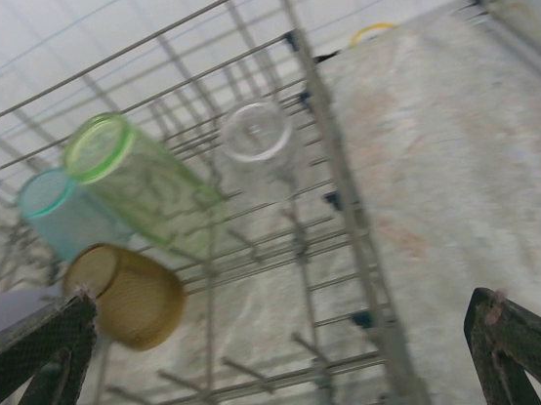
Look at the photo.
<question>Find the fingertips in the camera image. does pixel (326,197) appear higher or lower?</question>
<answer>Higher</answer>
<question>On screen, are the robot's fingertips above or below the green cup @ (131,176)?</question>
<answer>Below</answer>
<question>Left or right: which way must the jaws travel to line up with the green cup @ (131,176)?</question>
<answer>Left</answer>
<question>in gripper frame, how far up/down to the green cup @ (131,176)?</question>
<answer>Down 5.3cm</answer>
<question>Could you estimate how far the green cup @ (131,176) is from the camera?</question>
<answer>~28.1cm</answer>
